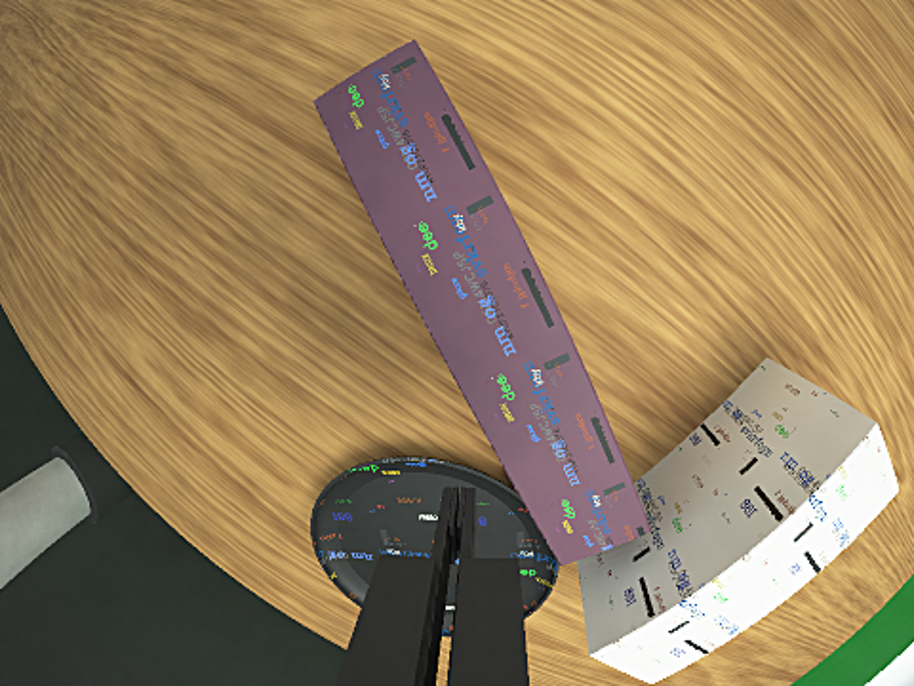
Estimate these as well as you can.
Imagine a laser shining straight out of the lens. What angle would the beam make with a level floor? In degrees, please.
73
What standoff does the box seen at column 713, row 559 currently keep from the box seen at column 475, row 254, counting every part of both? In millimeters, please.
11
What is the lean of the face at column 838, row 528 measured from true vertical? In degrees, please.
90
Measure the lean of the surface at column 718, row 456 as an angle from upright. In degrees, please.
0
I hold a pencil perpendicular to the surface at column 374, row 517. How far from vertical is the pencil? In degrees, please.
0
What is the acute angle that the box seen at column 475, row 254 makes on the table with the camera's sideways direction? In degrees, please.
62
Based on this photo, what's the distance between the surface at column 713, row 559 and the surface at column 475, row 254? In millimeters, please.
145
